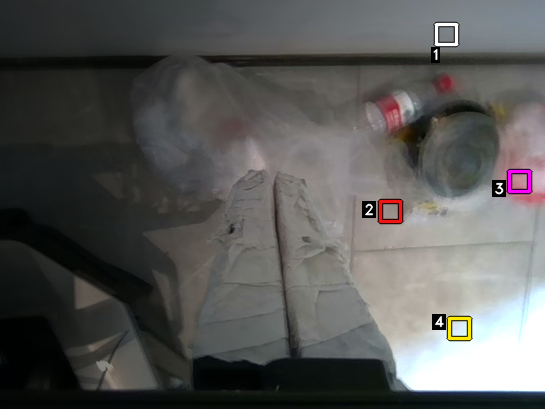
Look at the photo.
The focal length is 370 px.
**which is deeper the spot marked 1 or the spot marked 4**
spot marked 4

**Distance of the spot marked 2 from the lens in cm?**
75.9

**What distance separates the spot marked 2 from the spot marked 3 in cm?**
26.7

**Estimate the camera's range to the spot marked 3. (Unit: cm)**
78.1

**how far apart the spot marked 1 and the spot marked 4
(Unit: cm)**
61.5

